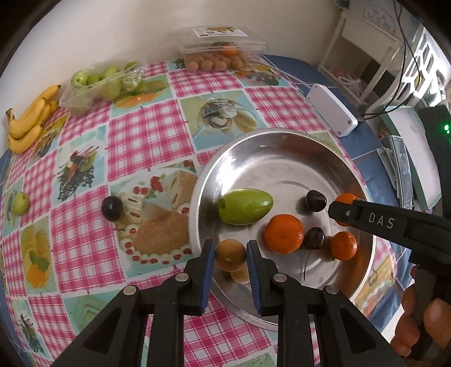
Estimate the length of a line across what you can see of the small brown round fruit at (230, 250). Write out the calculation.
True size ≈ 2.5 cm
Edges: (230, 238), (230, 272)
Size in pixels = 272 − 238 = 34 px
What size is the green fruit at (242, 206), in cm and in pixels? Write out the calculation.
True size ≈ 5.4 cm
Edges: (217, 206), (272, 206)
Size in pixels = 272 − 217 = 55 px
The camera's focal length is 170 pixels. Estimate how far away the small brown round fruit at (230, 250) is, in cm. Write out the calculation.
Distance = focal length × true size / size in pixels = 170 × 2.5 / 34 = 12.5 cm
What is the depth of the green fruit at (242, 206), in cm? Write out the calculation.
Distance = focal length × true size / size in pixels = 170 × 5.4 / 55 = 16.7 cm
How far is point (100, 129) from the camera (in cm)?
21.0
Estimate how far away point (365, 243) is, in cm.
17.0
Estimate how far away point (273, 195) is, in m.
0.20
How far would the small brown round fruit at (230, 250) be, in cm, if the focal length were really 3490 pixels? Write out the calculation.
Distance = focal length × true size / size in pixels = 3490 × 2.5 / 34 = 256.6 cm
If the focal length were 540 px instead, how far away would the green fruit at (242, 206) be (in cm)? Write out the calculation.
Distance = focal length × true size / size in pixels = 540 × 5.4 / 55 = 53.0 cm
